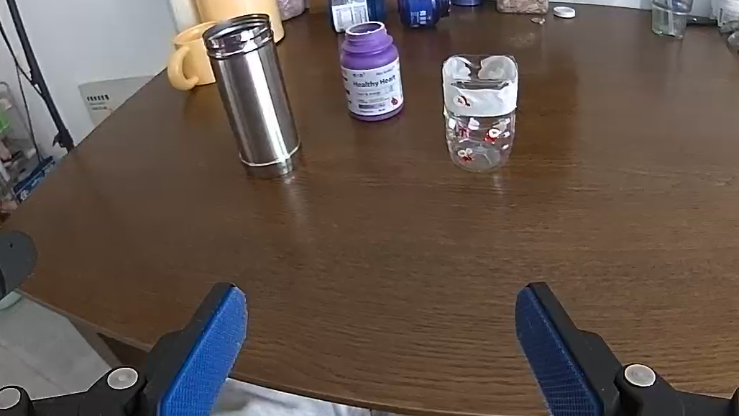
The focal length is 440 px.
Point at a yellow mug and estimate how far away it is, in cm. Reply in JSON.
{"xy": [190, 68], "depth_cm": 62.1}
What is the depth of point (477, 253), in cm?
31.5
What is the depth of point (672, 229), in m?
0.302
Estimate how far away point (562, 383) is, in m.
0.077
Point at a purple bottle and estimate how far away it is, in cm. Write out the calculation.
Pixel: (370, 61)
Opposite edges: (341, 74), (399, 68)
Span in the image = √((399 − 341)² + (74 − 68)²) = 58 px
Actual span ≈ 6.1 cm
Distance = focal length × actual span / span in the image = 440 × 6.1 / 58 = 46.3 cm
